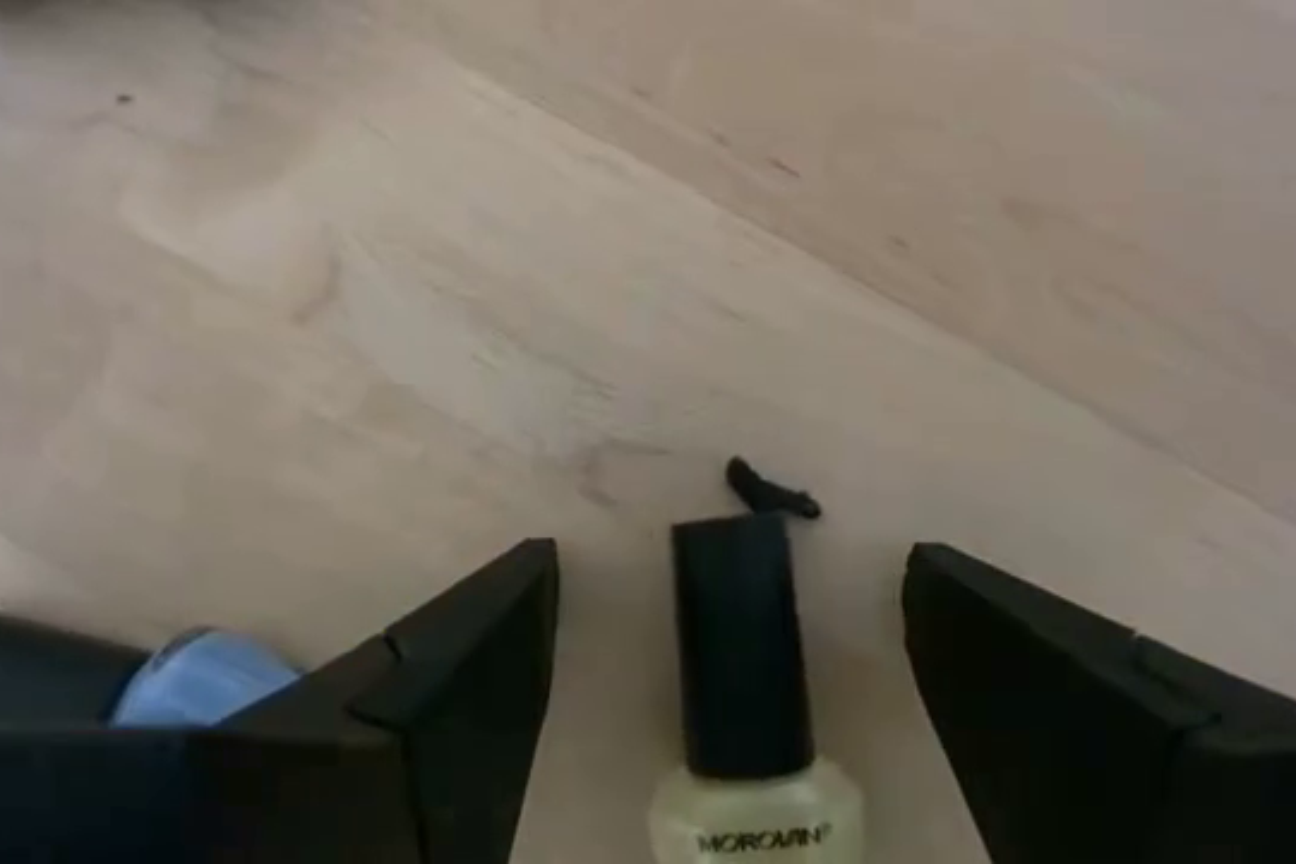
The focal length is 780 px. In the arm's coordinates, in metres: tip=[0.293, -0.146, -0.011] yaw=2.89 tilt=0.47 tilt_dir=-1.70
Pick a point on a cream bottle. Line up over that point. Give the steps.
Cream bottle: pixel (747, 721)
Going straight down, the gripper lands at: (725, 564)
Offset right in the picture: about 0.002 m
Offset up in the picture: about -0.017 m
Picture right, in the arm's axes = (cos(yaw), sin(yaw)) = (cos(2.89), sin(2.89)) = (-0.969, 0.249)
Picture up, in the arm's axes = (-sin(yaw), cos(yaw)) = (-0.249, -0.969)
Move = offset right * picture right + offset up * picture up = 0.002 * (-0.969, 0.249) + (-0.017) * (-0.249, -0.969) = (0.002, 0.017) m
Goal = tip + move = (0.293, -0.146) + (0.002, 0.017) = (0.295, -0.129) m
Length of the move = sqrt(0.002^2 + 0.017^2) = 0.017 m
Lined up to begin with (within 0.02 m)? 0.017 < 0.02, so yes
